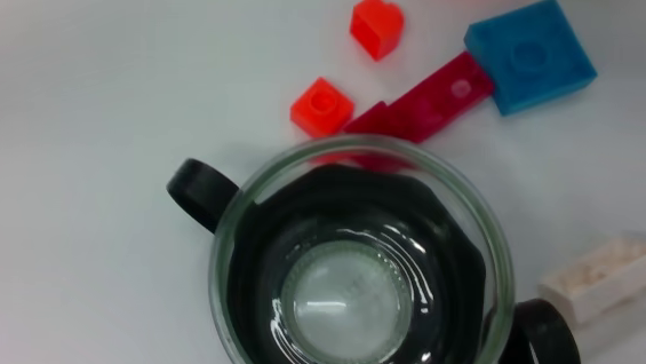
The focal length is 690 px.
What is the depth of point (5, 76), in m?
0.239
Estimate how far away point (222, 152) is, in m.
0.230
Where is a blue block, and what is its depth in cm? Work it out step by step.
Position in the image: (527, 48)
Edge pixels: (508, 14), (551, 99)
Size in the image = √((551 - 508)² + (99 - 14)²) = 95 px
Actual size ≈ 3.2 cm
Depth = focal length · actual size / size in the image = 690 · 3.2 / 95 = 23.2 cm
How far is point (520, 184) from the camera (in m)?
0.228
